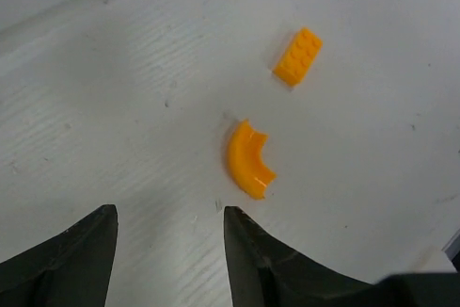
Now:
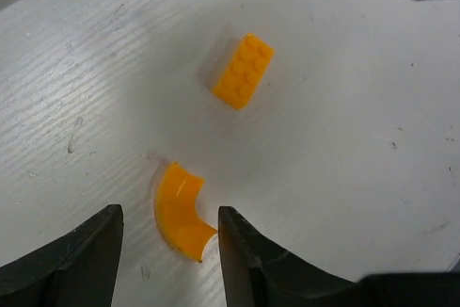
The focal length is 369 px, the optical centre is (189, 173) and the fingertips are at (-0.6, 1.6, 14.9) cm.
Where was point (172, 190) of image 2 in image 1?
[241, 142]
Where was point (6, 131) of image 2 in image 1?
[122, 86]
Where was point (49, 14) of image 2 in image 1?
[155, 2]
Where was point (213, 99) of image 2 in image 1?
[273, 77]
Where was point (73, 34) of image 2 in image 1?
[172, 18]
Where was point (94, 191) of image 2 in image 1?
[182, 138]
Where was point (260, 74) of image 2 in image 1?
[311, 59]
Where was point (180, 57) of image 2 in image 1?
[249, 43]
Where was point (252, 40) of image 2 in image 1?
[307, 32]
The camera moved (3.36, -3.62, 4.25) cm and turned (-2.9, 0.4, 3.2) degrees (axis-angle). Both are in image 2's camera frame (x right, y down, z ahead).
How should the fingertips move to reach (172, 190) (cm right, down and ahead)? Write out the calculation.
Same point in image 1: (241, 142)
Lens distortion: small
Without the rotation = (241, 142) rotated by (2.9, -0.4, -3.2) degrees = (236, 120)
Disparity in y = 120 - 190 = -70 px
Pixels from centre = 120 - 173 = -53 px
Depth = (focal length * move down - pixels from centre * move ahead) / disparity = (369 * (-3.62) - (-53) * 4.25) / (-70) = (-1335.78 - (-225.25)) / (-70) = -1110.53 / (-70) = 15.9 cm
Right of the camera = (x - centre x) * depth / focal length = (172 - 189) * 15.9 / 369 = -0.7 cm
Down from the camera = (y - centre y) * depth / focal length = (190 - 173) * 15.9 / 369 = 0.7 cm
From the fingertips = (right, down, depth) - fingertips = (-0.7, 0.7, 15.9) - (-0.6, 1.6, 14.9) = (-0.1, -0.9, 1.0) cm
Between the fingers? maybe
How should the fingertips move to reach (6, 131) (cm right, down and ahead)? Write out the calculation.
Same point in image 1: (122, 86)
Lens distortion: small
Without the rotation = (122, 86) rotated by (2.9, -0.4, -3.2) degrees = (113, 70)
Disparity in x = 113 - 6 = 107 px
Pixels from centre = 113 - 189 = -76 px
Depth = (focal length * move right - pixels from centre * move ahead) / disparity = (369 * 3.36 - (-76) * 4.25) / 107 = (1239.84 - (-323)) / 107 = 1562.84 / 107 = 14.6 cm
Right of the camera = (x - centre x) * depth / focal length = (6 - 189) * 14.6 / 369 = -7.2 cm
Down from the camera = (y - centre y) * depth / focal length = (131 - 173) * 14.6 / 369 = -1.7 cm
From the fingertips = (right, down, depth) - fingertips = (-7.2, -1.7, 14.6) - (-0.6, 1.6, 14.9) = (-6.6, -3.3, -0.3) cm
Between the fingers? no
